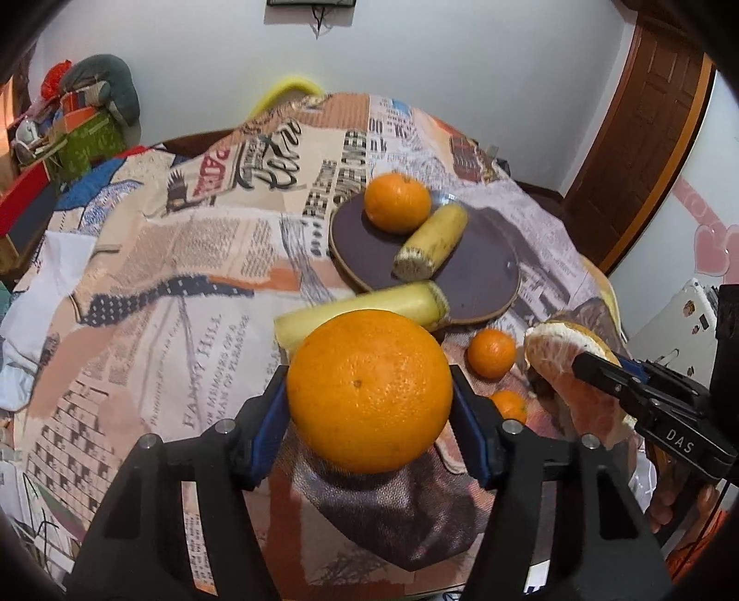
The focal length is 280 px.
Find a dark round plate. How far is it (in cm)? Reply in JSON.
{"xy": [478, 278], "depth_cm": 26.5}
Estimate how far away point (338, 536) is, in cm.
10.9
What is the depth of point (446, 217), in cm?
26.1
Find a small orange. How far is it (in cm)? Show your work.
Location: (396, 201)
Edges: (364, 194), (430, 213)
Size in pixels = sqrt((430 - 364)^2 + (213 - 194)^2) = 69 px
Real size ≈ 6.7 cm
Distance from the camera = focal length * real size / size in pixels = 280 * 6.7 / 69 = 27.2 cm
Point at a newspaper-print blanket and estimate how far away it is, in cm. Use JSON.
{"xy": [162, 339], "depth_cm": 15.9}
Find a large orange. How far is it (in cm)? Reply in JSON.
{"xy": [368, 378], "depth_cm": 8.5}
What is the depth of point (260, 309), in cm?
19.6
